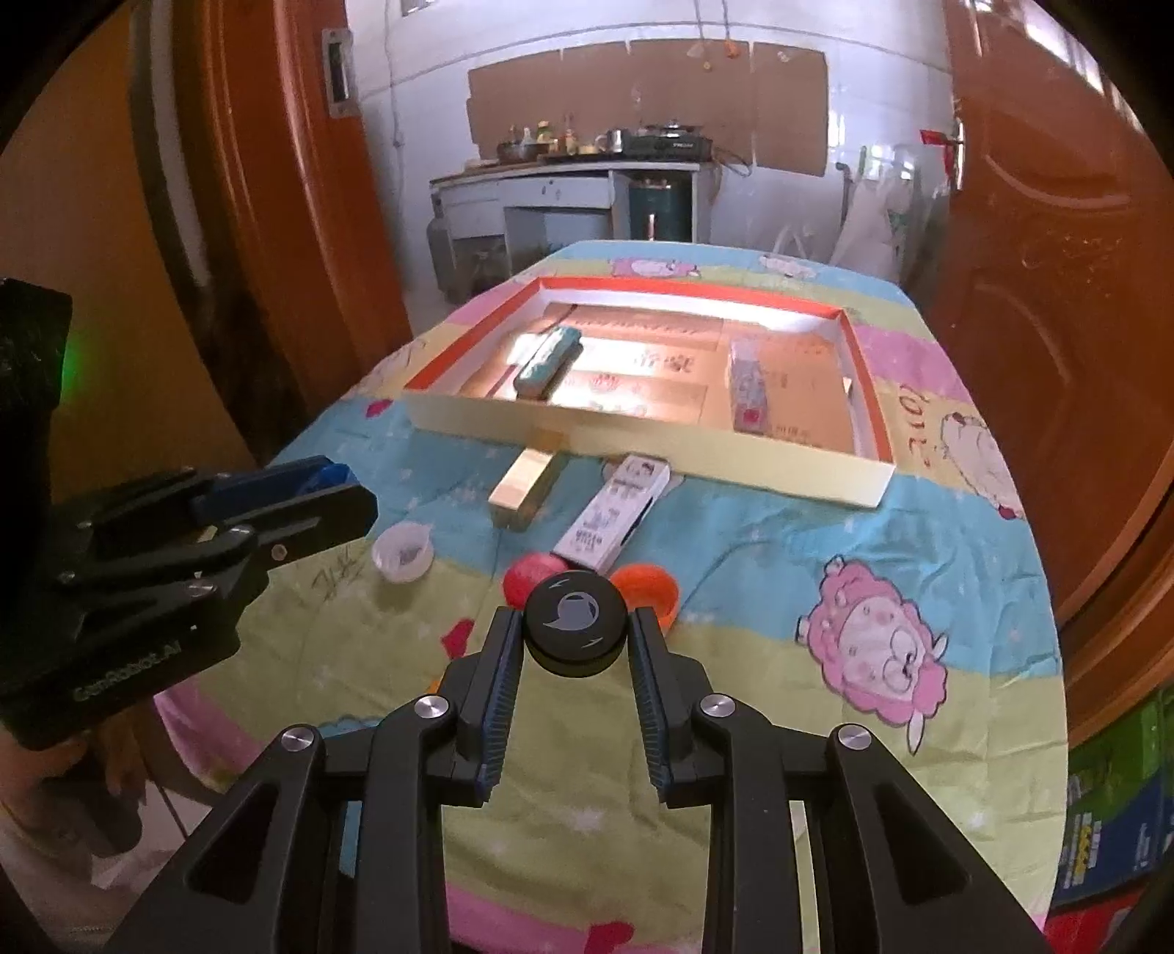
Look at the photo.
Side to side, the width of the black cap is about 28 mm.
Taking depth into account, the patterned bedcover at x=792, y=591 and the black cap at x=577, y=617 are 115 mm apart.
